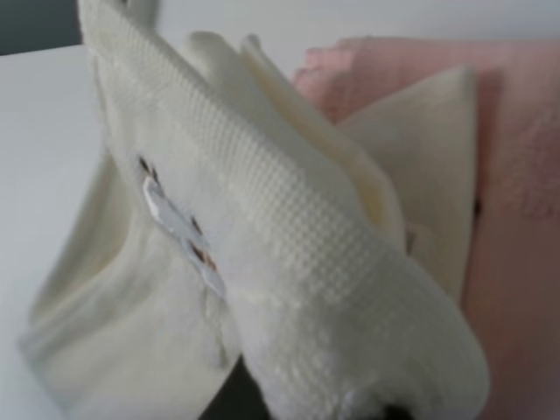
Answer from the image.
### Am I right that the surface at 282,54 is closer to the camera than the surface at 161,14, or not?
Yes.

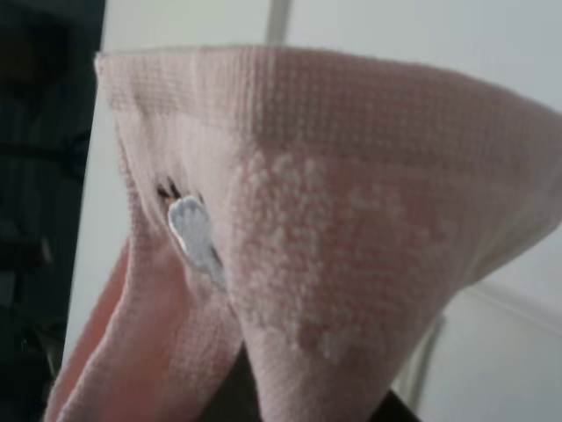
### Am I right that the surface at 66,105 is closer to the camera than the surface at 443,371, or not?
No.

